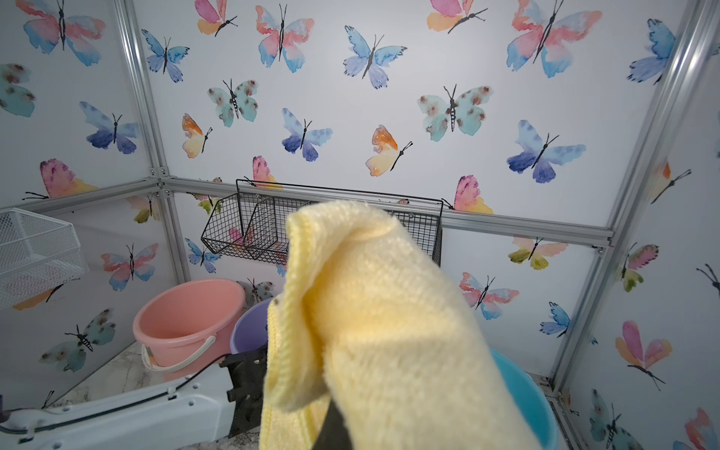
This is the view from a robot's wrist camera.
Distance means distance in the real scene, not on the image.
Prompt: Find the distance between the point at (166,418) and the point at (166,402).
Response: It's about 1.4 cm.

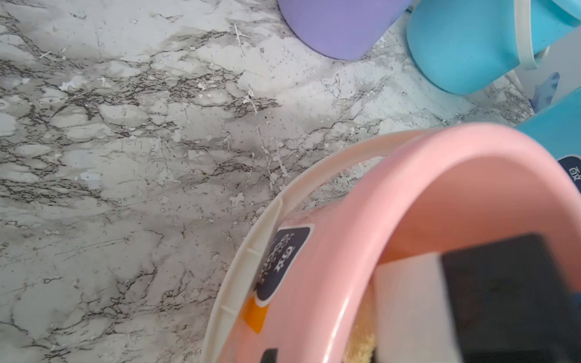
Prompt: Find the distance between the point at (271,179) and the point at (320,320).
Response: It's about 25.5 cm.

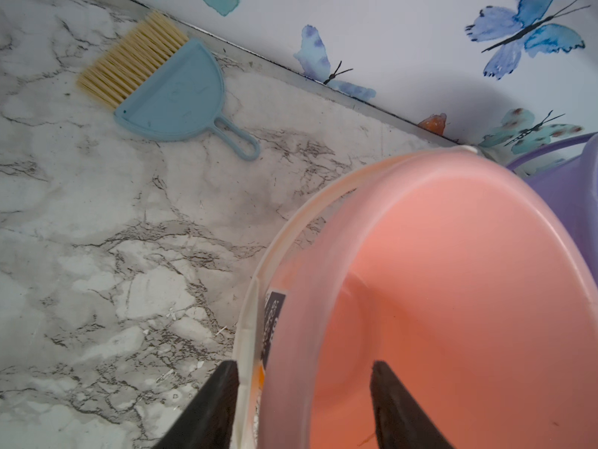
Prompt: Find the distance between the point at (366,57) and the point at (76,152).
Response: It's about 32.4 cm.

